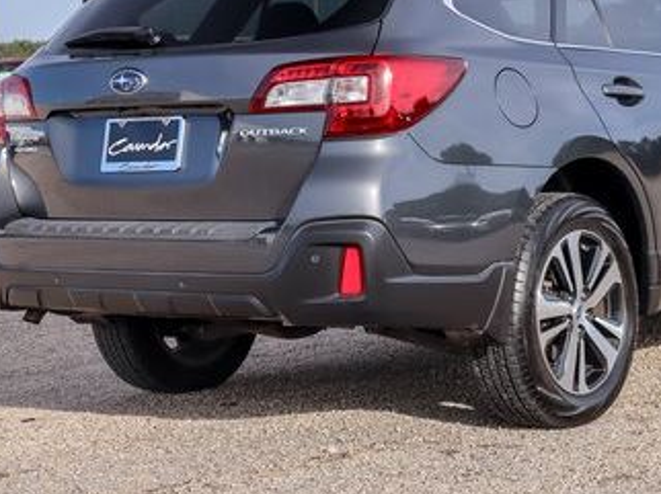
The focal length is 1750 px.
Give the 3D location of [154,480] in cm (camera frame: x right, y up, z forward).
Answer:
(-52, -70, 529)

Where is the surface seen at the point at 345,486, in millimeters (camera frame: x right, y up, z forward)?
(45, -699, 5126)

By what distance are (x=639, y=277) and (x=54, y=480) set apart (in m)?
2.30

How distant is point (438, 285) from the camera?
17.9 feet

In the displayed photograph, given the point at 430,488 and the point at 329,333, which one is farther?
the point at 329,333

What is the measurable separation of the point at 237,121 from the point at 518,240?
0.99 m

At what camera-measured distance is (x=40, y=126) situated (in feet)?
19.8

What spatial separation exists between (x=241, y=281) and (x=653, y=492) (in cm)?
142

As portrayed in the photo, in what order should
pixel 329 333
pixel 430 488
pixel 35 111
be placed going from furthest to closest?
pixel 329 333
pixel 35 111
pixel 430 488

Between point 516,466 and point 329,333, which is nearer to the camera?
point 516,466

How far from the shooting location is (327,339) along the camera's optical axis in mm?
8193

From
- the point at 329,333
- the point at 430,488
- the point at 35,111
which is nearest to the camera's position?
the point at 430,488

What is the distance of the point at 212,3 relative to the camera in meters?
5.91

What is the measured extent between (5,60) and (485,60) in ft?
82.1

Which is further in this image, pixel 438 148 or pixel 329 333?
pixel 329 333

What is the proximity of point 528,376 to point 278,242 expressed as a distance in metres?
0.97

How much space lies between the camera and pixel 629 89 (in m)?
6.23

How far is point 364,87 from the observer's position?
5.35 meters

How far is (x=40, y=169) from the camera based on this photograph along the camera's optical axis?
6029mm

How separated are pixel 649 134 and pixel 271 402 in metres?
1.71

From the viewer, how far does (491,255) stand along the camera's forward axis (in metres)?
5.57

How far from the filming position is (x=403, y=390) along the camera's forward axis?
6727mm

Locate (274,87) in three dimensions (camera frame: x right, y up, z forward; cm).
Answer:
(-17, 50, 545)
